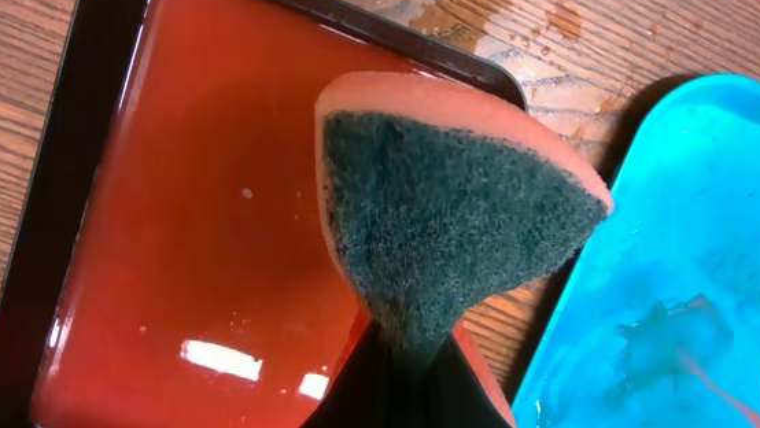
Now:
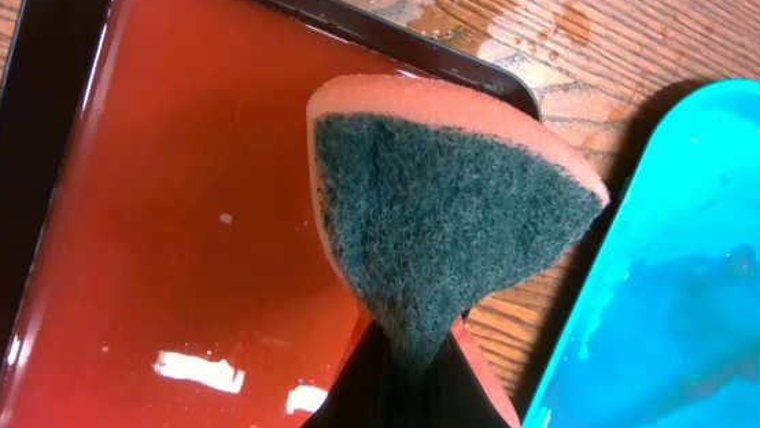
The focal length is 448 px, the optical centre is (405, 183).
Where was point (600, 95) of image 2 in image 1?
[591, 88]
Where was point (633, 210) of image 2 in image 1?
[621, 198]
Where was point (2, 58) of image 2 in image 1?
[56, 54]
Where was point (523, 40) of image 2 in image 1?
[517, 36]
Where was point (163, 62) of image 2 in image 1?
[191, 57]
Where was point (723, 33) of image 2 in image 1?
[711, 29]
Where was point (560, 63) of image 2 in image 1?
[552, 58]
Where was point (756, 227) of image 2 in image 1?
[745, 215]
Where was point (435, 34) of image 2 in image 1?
[435, 32]
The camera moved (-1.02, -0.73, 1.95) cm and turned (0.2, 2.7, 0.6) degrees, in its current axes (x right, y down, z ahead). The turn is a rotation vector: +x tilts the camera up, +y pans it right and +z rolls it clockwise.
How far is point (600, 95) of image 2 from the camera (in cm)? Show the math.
In image 1: (591, 88)
Lens distortion: small
Corrected for the turn = (591, 88) rotated by (-0.2, -2.7, -0.6) degrees = (566, 90)
Parallax in x = 566 − 600 = -34 px
Pixels from centre = 566 − 405 = 161 px
Depth = (focal length × move right − pixels from centre × move ahead) ÷ parallax = (448 × (-1.02) − 161 × 1.95) ÷ (-34) = (-456.96 − 313.95) ÷ (-34) = -770.91 ÷ (-34) = 22.7 cm
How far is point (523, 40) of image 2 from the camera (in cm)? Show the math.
In image 1: (517, 36)
Lens distortion: small
Corrected for the turn = (517, 36) rotated by (-0.2, -2.7, -0.6) degrees = (493, 38)
Parallax in x = 493 − 523 = -30 px
Pixels from centre = 493 − 405 = 88 px
Depth = (focal length × move right − pixels from centre × move ahead) ÷ parallax = (448 × (-1.02) − 88 × 1.95) ÷ (-30) = (-456.96 − 171.6) ÷ (-30) = -628.56 ÷ (-30) = 21.0 cm
